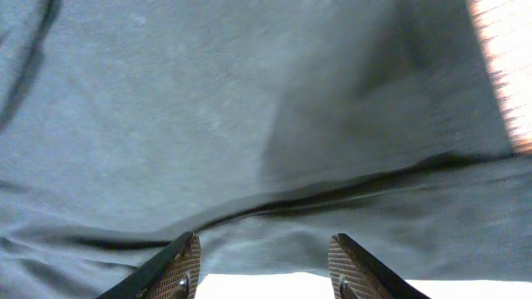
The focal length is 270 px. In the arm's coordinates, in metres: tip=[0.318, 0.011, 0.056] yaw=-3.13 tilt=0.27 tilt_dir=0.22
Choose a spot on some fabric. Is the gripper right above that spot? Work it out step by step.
Fabric: pixel (198, 111)
Where the gripper would land: (294, 158)
Gap right in the picture ≈ -0.058 m
Gap up in the picture ≈ 0.022 m
Picture right, in the arm's axes = (cos(yaw), sin(yaw)) = (cos(-3.13), sin(-3.13)) = (-1.000, -0.012)
Picture up, in the arm's axes = (-sin(yaw), cos(yaw)) = (0.012, -1.000)
Move = gap right * picture right + gap up * picture up = -0.058 * (-1.000, -0.012) + 0.022 * (0.012, -1.000) = (0.058, -0.021) m
Goal = tip + move = (0.318, 0.011) + (0.058, -0.021) = (0.376, -0.010) m
Length of the move = sqrt(0.058^2 + (-0.021)^2) = 0.062 m
Lined up (within 0.02 m)? 0.062 >= 0.02, so no
